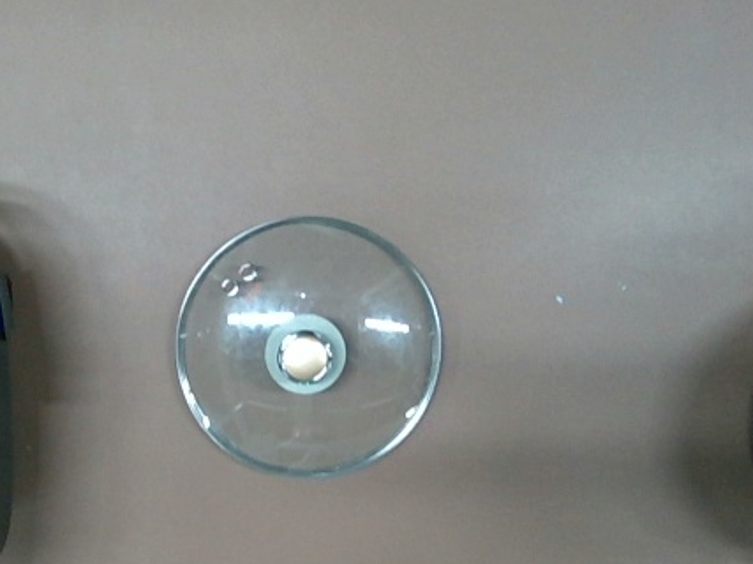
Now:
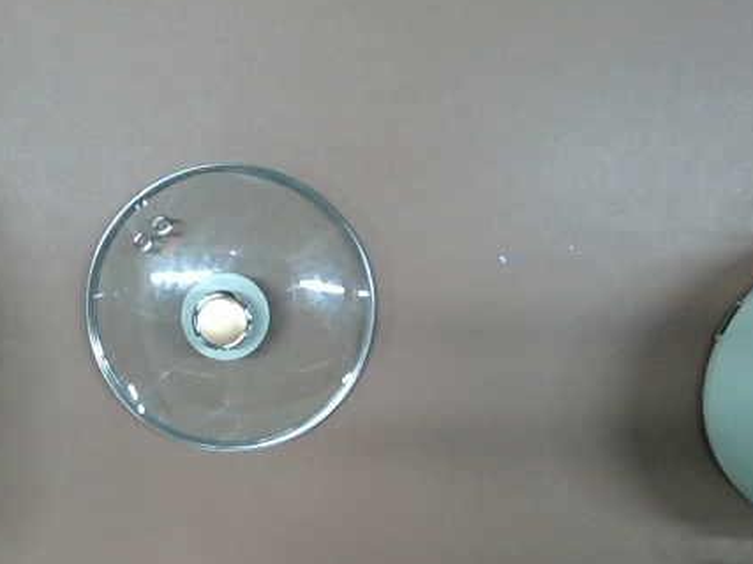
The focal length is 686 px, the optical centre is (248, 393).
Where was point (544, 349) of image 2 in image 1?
[599, 382]
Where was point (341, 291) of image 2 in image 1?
[410, 330]
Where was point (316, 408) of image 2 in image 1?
[384, 439]
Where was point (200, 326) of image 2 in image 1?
[284, 363]
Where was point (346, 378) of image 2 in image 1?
[411, 411]
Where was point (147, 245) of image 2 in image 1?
[234, 290]
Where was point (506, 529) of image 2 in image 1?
[567, 553]
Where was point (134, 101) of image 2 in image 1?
[222, 162]
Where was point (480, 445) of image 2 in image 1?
[540, 472]
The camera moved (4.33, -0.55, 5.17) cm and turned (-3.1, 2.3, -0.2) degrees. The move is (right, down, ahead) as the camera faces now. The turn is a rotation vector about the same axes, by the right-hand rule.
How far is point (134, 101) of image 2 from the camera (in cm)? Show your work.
In image 1: (222, 162)
Lens distortion: small
Without the rotation = (222, 162) rotated by (3.1, -2.3, 0.2) degrees = (194, 119)
Disparity in x = 194 - 134 = 60 px
Pixels from centre = 194 - 248 = -54 px
Depth = (focal length * move right - pixels from centre * move ahead) / disparity = (686 * 4.33 - (-54) * 5.17) / 60 = (2970.38 - (-279.18)) / 60 = 3249.56 / 60 = 54.2 cm
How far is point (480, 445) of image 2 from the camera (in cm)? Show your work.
In image 1: (540, 472)
Lens distortion: small
Without the rotation = (540, 472) rotated by (3.1, -2.3, 0.2) degrees = (507, 435)
Disparity in x = 507 - 480 = 27 px
Pixels from centre = 507 - 248 = 259 px
Depth = (focal length * move right - pixels from centre * move ahead) / disparity = (686 * 4.33 - 259 * 5.17) / 27 = (2970.38 - 1339.03) / 27 = 1631.35 / 27 = 60.4 cm
